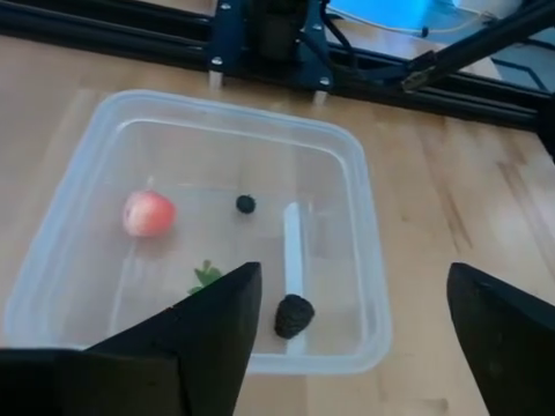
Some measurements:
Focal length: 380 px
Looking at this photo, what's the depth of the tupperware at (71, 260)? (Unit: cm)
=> 18.7cm.
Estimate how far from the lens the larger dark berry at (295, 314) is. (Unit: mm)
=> 224mm.
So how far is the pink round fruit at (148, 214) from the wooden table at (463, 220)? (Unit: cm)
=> 26.6cm.
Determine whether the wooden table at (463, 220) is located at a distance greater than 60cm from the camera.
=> No.
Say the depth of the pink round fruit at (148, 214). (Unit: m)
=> 0.241m.
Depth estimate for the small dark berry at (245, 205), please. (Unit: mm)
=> 280mm.
